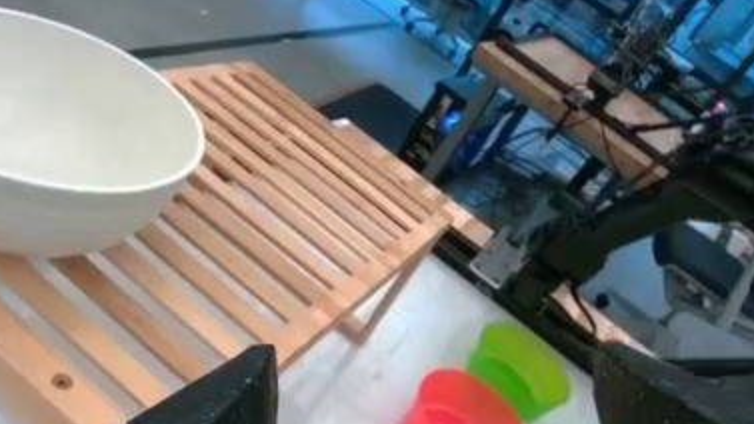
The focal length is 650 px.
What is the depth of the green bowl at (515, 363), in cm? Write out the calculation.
True span ≈ 11.6 cm
Edges: (482, 335), (561, 405)
Span in the image = √((561 - 482)² + (405 - 335)²) = 106 px
Depth = focal length × true span / span in the image = 650 × 11.6 / 106 = 71.1 cm
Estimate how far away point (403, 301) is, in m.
0.78
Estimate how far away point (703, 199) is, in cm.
58.9
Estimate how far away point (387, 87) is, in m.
3.87
